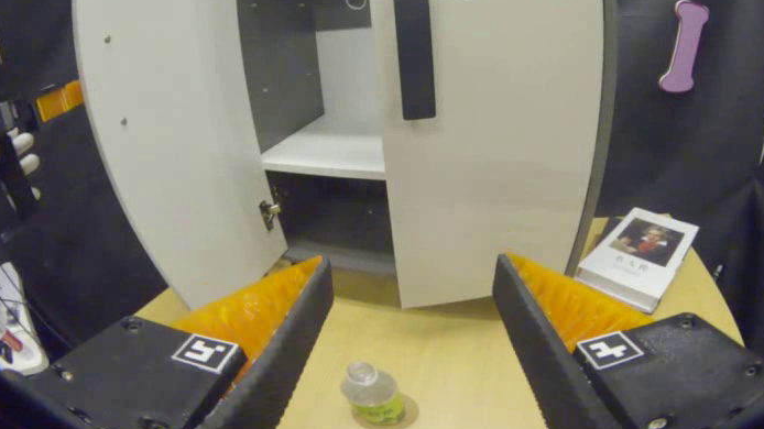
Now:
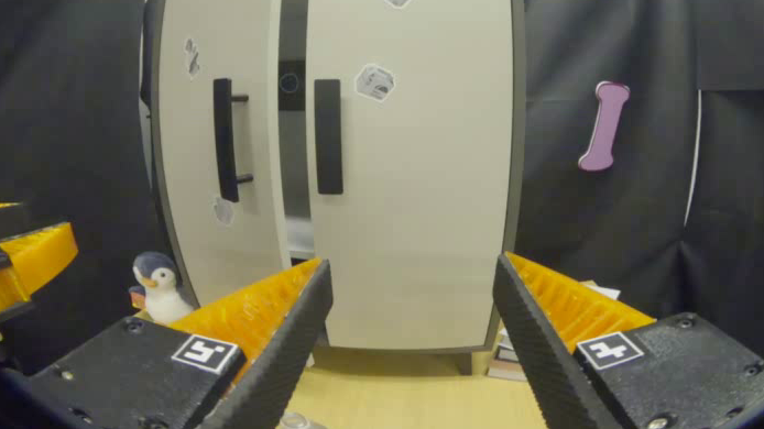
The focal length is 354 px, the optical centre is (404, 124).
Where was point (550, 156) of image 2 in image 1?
[630, 74]
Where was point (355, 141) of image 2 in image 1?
[438, 41]
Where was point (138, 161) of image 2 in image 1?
hidden
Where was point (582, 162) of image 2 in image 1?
[663, 82]
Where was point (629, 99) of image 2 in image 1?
[708, 21]
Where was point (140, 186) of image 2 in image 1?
hidden
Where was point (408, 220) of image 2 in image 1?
[498, 129]
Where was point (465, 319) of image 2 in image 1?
[549, 242]
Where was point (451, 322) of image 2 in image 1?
[536, 247]
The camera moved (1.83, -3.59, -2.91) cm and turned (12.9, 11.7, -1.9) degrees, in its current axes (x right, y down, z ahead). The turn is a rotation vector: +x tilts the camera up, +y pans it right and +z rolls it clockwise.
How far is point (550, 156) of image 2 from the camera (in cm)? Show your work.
In image 1: (630, 74)
Lens distortion: too large to triangulate
Depth by eye ≈ 96.1 cm
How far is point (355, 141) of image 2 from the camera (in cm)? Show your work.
In image 1: (438, 41)
Lens distortion: too large to triangulate
Depth by eye ≈ 39.0 cm
